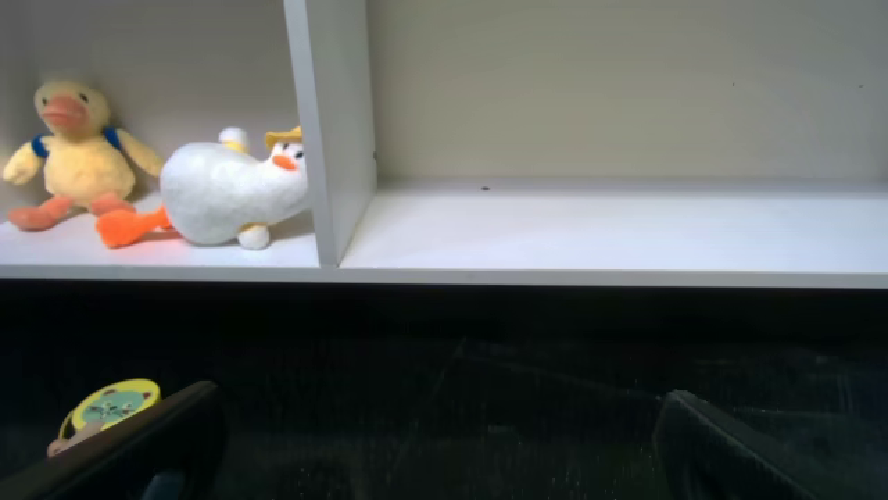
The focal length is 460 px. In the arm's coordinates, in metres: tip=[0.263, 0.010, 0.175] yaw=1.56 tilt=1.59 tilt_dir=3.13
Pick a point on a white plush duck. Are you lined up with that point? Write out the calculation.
White plush duck: at (229, 193)
Going straight down, the gripper lands: below the picture
Error right in the picture ~ -0.160 m
Error up in the picture ~ 0.234 m
Picture right, in the arm's axes = (cos(yaw), sin(yaw)) = (cos(1.56), sin(1.56)) = (0.011, 1.000)
Picture up, in the arm's axes = (-sin(yaw), cos(yaw)) = (-1.000, 0.011)
Move = error right * picture right + error up * picture up = -0.160 * (0.011, 1.000) + 0.234 * (-1.000, 0.011) = (-0.236, -0.157) m
Goal = tip + move = (0.263, 0.010) + (-0.236, -0.157) = (0.027, -0.147) m
Length of the move = sqrt((-0.236)**2 + (-0.157)**2) = 0.283 m
Lined up (within 0.02 m)? 0.283 >= 0.02, so no
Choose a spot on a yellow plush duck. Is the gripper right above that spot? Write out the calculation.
Yellow plush duck: at (90, 178)
Going straight down, the gripper lands: below the picture
Error right in the picture ~ -0.314 m
Error up in the picture ~ 0.299 m
Picture right, in the arm's axes = (cos(yaw), sin(yaw)) = (cos(1.56), sin(1.56)) = (0.011, 1.000)
Picture up, in the arm's axes = (-sin(yaw), cos(yaw)) = (-1.000, 0.011)
Move = error right * picture right + error up * picture up = -0.314 * (0.011, 1.000) + 0.299 * (-1.000, 0.011) = (-0.302, -0.311) m
Goal = tip + move = (0.263, 0.010) + (-0.302, -0.311) = (-0.039, -0.301) m
Length of the move = sqrt((-0.302)**2 + (-0.311)**2) = 0.434 m
Lined up (within 0.02 m)? 0.434 >= 0.02, so no
